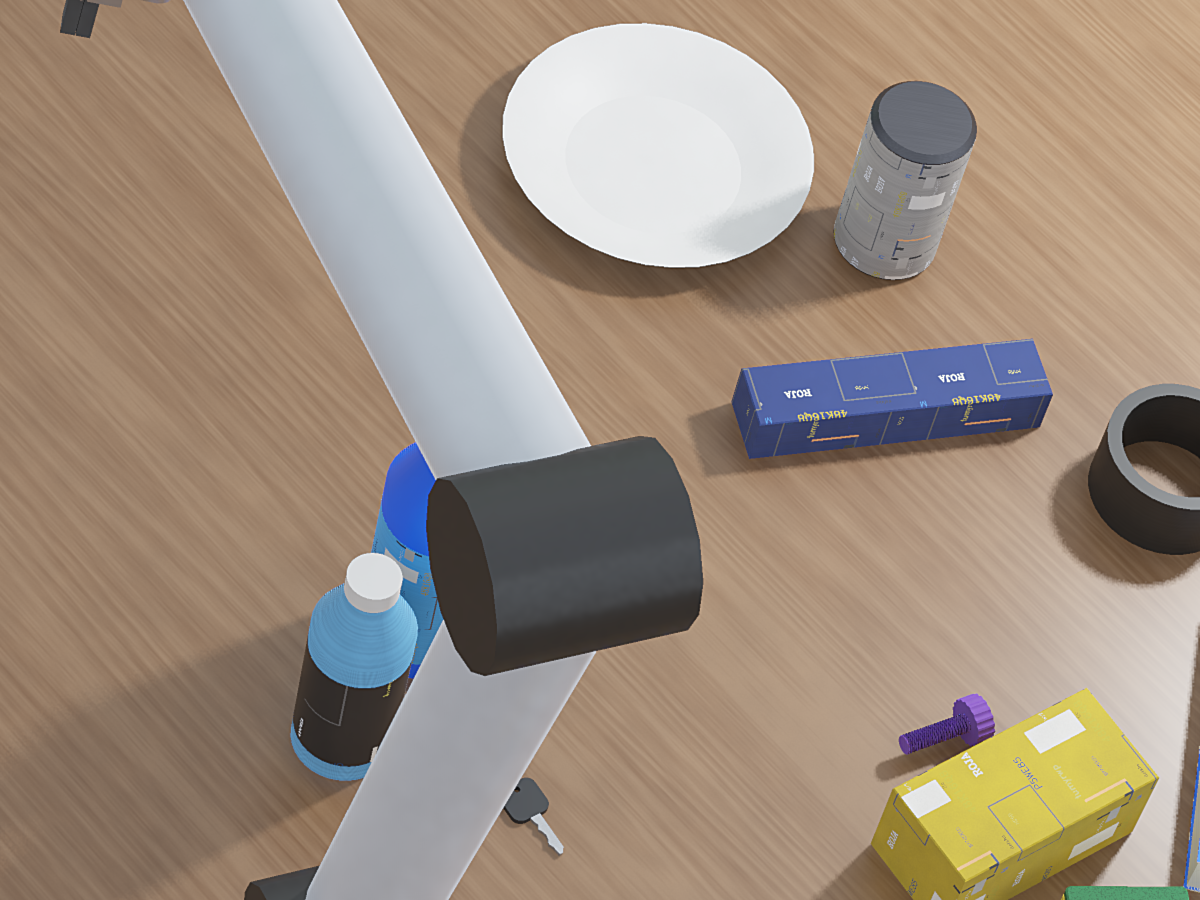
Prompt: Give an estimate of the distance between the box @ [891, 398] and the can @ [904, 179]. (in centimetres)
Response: 13

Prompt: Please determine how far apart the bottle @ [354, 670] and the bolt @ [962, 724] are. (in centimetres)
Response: 38

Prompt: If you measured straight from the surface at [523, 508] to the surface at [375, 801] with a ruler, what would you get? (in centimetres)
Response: 30

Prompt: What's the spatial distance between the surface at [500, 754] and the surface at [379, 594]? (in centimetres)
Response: 48

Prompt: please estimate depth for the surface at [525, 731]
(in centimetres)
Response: 180

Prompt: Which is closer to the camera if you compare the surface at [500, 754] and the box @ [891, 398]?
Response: surface at [500, 754]

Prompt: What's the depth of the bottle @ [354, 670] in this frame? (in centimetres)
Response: 232

